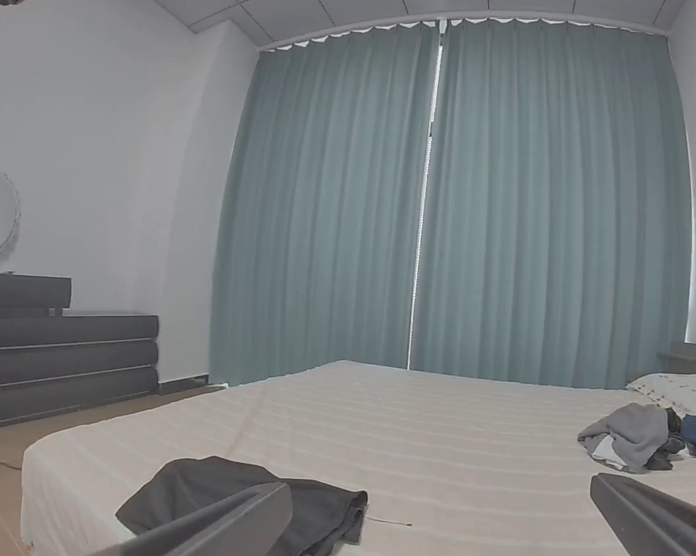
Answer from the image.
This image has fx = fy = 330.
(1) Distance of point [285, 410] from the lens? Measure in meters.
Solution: 0.893 meters, roughly.
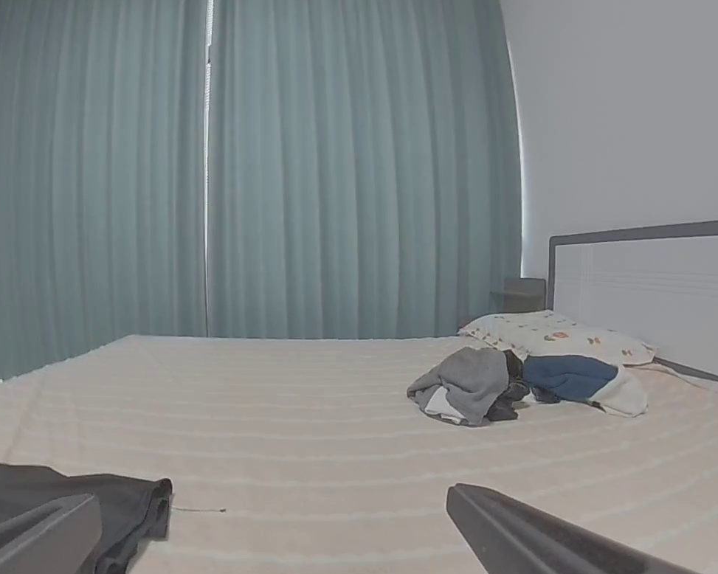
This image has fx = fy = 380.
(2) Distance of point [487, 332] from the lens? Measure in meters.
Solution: 1.563 meters, roughly.
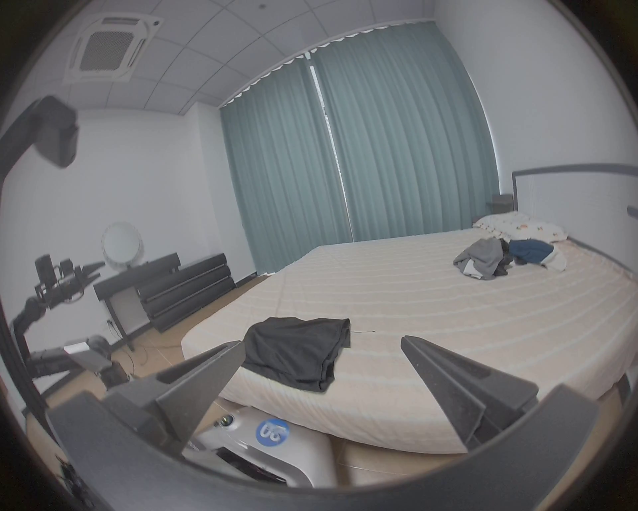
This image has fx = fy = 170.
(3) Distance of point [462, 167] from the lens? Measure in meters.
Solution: 1.275 meters, roughly.
